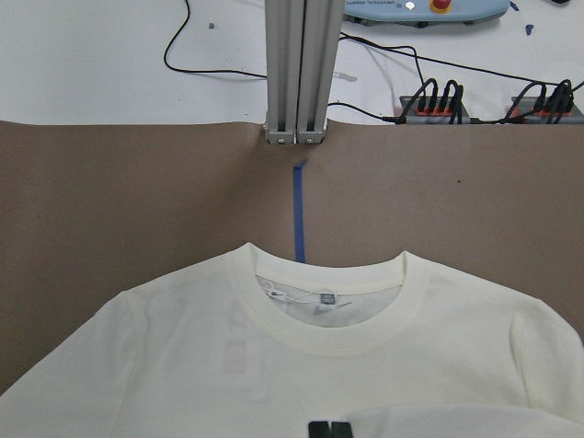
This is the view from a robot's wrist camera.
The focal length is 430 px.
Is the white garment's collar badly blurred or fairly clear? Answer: Fairly clear
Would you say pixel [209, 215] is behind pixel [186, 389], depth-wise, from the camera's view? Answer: Yes.
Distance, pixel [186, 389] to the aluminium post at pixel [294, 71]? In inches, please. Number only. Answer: 12.2
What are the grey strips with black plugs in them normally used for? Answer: Supplying power to several devices
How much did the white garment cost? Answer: I can't tell its price from the photo.
